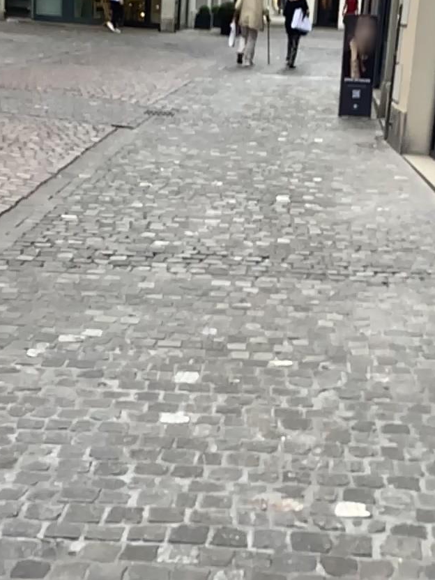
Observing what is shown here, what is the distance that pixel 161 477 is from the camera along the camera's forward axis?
3172 mm

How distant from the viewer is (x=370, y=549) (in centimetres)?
280

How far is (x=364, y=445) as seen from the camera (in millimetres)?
3437

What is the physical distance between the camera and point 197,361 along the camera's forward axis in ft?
13.4

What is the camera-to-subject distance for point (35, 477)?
3.16m

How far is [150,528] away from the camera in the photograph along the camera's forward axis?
287 cm

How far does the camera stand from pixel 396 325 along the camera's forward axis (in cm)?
456
